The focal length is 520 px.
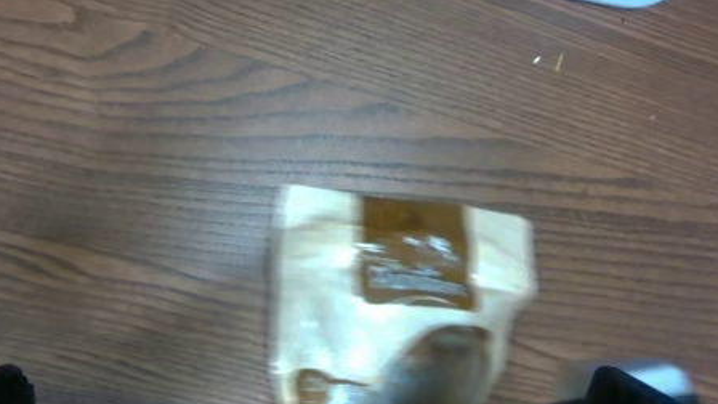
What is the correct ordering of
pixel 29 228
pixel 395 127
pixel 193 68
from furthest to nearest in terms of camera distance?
pixel 395 127 > pixel 193 68 > pixel 29 228

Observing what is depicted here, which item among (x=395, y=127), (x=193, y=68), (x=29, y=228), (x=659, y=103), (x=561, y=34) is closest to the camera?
(x=29, y=228)

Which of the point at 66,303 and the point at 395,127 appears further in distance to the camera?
the point at 395,127

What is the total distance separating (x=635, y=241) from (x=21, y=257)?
0.38 m

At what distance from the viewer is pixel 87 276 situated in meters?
0.26

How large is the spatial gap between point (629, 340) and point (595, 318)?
0.03m

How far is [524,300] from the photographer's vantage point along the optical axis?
1.113ft

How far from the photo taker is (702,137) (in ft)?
1.29

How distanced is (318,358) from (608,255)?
0.21 metres

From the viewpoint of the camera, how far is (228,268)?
28.0 cm

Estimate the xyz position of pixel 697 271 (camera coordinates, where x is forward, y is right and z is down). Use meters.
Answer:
(0.386, 0.234, 0.049)

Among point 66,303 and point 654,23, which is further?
point 654,23

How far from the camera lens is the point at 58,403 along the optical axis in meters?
0.25

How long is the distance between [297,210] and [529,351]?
17.4 cm

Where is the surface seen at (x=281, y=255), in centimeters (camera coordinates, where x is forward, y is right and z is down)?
(28.9, -4.4, 3.0)

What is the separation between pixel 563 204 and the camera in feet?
1.16

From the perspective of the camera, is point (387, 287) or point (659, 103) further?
point (659, 103)

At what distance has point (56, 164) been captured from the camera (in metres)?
0.25

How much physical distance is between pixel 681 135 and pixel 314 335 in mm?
296

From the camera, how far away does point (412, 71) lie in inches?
12.72

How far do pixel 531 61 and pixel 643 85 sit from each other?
8.9 centimetres

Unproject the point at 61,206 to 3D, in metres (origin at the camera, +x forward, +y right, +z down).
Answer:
(0.253, -0.154, 0.002)

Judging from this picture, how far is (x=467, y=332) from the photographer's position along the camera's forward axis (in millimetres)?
316
